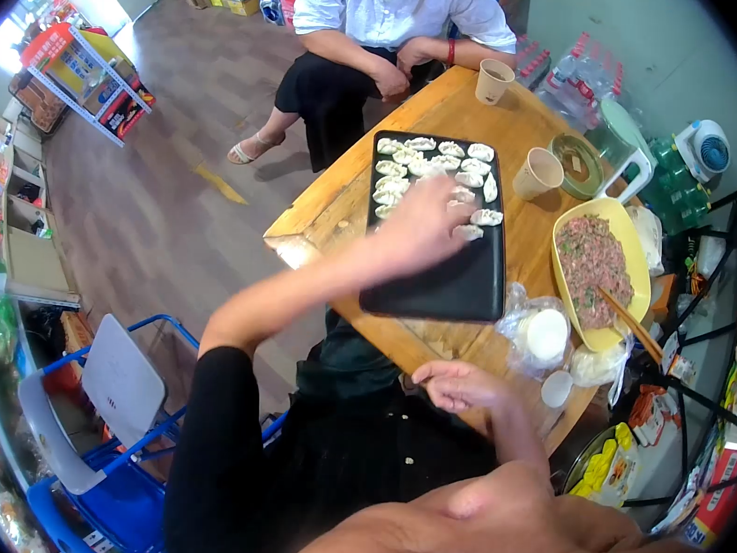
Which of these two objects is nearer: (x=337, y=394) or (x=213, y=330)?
(x=213, y=330)

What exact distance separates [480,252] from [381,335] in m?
0.21

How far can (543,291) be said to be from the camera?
0.44 m

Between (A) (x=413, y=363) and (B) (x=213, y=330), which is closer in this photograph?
(B) (x=213, y=330)

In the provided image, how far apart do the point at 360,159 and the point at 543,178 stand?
1.089 feet

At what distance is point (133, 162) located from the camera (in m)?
1.13

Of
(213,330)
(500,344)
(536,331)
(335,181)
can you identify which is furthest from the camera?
(335,181)

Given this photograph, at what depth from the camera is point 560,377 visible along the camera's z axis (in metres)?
0.40

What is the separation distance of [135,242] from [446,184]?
1.38 meters

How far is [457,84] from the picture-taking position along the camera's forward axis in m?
0.51

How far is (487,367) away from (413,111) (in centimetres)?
48.3

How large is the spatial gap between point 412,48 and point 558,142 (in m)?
0.40

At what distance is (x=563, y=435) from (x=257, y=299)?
59.3cm

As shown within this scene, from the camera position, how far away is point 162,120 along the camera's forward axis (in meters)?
1.20

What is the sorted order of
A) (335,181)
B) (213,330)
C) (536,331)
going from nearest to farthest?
1. (213,330)
2. (536,331)
3. (335,181)

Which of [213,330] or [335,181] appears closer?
[213,330]

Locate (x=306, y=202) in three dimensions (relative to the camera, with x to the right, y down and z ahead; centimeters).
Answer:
(-10.2, -12.3, 46.2)

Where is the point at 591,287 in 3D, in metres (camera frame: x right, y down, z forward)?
(0.353, 0.015, 0.352)

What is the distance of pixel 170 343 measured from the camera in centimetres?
103.3

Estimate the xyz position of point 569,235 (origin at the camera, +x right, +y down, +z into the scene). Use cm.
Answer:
(32.4, -6.7, 37.8)

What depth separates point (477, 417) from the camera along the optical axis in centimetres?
40.9

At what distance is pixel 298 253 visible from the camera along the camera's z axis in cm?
44.2

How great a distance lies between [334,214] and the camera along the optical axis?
45.7 cm
